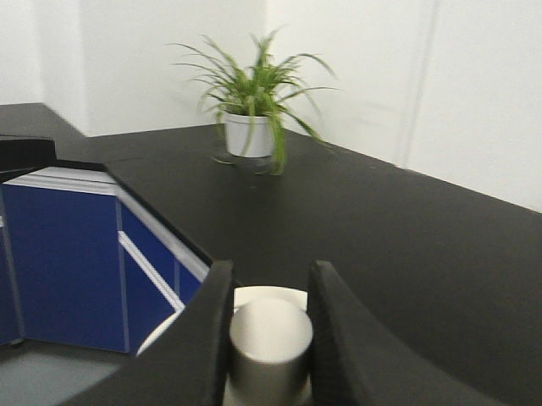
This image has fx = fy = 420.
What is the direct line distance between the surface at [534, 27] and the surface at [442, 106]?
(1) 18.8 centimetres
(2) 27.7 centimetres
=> 2
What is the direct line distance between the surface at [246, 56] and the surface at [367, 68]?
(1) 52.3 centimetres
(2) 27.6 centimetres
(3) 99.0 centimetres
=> 1
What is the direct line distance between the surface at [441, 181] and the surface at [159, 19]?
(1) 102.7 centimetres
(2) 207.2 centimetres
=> 1
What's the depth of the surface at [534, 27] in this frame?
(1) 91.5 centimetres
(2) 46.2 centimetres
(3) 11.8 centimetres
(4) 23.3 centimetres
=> 1
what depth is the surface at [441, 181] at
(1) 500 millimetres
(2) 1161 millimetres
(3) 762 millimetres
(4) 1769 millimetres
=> 2
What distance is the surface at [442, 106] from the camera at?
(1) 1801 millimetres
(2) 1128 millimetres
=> 2
